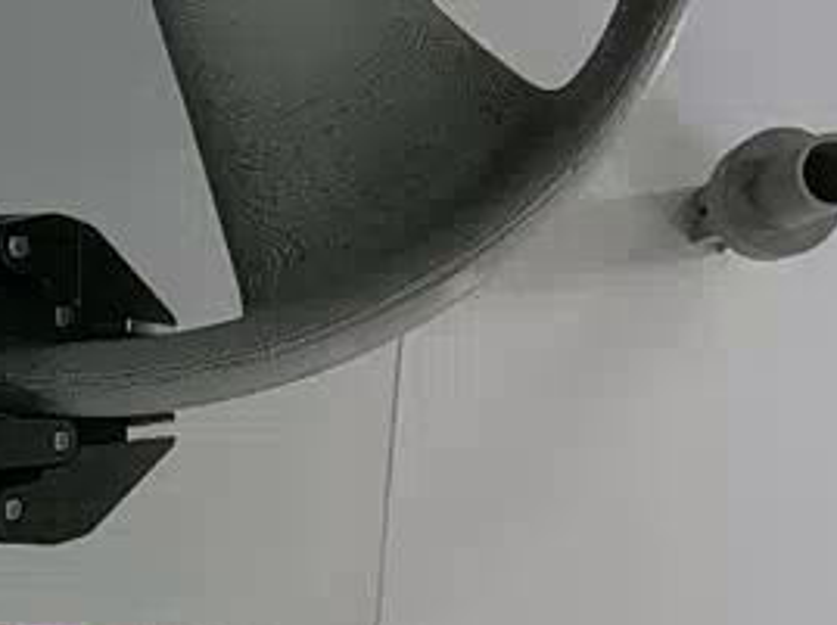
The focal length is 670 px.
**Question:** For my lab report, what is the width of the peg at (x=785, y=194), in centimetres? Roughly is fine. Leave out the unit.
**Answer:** 7

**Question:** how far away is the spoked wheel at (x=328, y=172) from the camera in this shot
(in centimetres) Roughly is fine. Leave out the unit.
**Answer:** 15

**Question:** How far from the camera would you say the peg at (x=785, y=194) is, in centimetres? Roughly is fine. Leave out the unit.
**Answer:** 33

